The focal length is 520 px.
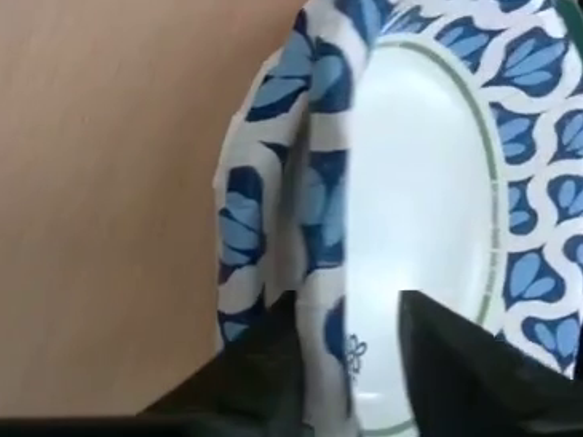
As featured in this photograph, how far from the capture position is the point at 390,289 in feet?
0.51

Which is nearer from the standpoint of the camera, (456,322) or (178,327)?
(456,322)

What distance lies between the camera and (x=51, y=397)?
5.23 inches

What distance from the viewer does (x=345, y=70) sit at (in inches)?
3.51

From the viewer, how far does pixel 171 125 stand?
0.15 metres

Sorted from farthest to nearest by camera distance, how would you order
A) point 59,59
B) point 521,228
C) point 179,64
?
1. point 521,228
2. point 179,64
3. point 59,59

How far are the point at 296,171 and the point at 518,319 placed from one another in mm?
122

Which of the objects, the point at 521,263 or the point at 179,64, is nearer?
the point at 179,64

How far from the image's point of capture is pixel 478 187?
17.2 centimetres

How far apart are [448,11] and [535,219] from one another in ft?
0.26

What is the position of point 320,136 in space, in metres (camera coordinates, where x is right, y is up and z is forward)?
(0.005, 0.014, 0.088)

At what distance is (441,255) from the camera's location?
0.550 ft

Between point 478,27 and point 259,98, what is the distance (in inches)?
3.39

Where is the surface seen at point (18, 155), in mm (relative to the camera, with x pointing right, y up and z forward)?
(-64, 15, 122)

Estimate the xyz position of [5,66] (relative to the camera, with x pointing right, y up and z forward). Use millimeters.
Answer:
(-65, 34, 119)

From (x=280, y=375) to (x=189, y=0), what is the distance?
4.55 inches

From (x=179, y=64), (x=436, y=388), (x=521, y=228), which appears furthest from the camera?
(x=521, y=228)

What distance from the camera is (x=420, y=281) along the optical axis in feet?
0.54

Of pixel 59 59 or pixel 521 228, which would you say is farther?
pixel 521 228

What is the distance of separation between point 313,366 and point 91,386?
0.262ft

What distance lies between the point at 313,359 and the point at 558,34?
132 millimetres

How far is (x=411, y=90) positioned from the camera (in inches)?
5.88

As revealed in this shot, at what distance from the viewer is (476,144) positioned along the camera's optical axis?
16.8 cm
